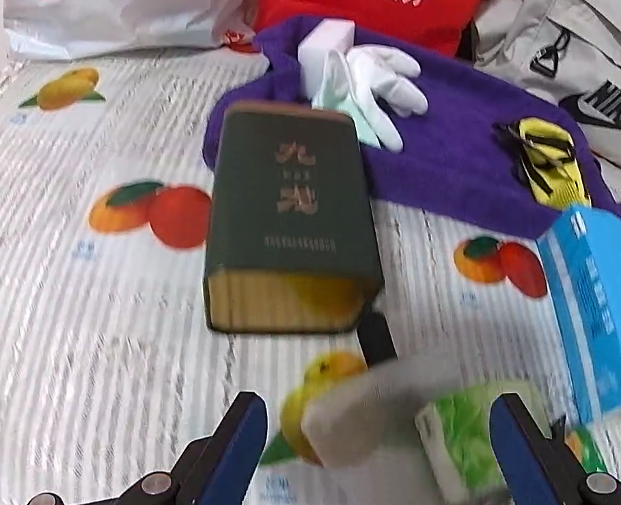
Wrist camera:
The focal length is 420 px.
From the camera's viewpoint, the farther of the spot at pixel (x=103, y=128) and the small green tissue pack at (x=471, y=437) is the spot at pixel (x=103, y=128).
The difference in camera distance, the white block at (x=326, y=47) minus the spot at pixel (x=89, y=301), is 10.0 centimeters.
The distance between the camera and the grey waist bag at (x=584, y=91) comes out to 38.7 centimeters.
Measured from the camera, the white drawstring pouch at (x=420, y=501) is 17.8 centimeters away.
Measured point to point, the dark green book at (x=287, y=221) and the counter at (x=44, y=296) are 15.0 centimeters apart.
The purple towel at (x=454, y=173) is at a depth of 28.1 centimeters.
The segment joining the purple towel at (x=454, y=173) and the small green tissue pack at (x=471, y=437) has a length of 18.1 centimeters.
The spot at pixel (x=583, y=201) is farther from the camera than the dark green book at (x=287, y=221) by 13.8 centimeters.
